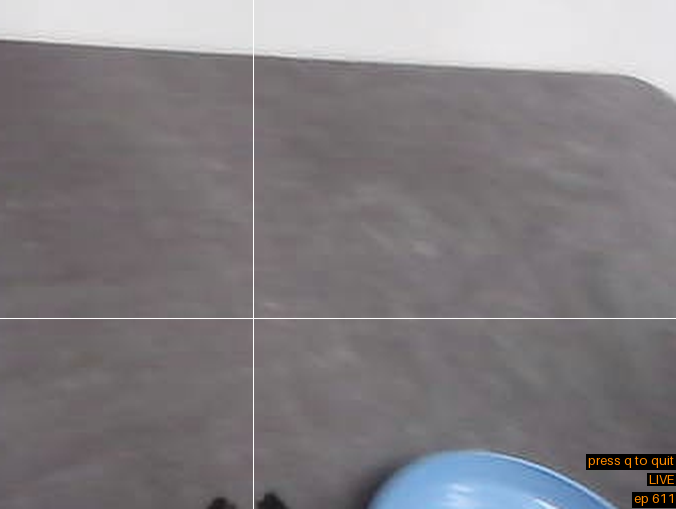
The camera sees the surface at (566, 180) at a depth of 92 cm.
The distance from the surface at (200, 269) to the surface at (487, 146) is 40 cm.
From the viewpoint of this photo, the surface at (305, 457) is 52 cm away.
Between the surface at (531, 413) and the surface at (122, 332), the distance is 28 cm.
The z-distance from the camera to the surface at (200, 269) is 61 cm.
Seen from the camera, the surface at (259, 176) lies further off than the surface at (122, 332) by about 19 cm.
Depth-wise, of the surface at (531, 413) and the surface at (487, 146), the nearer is the surface at (531, 413).
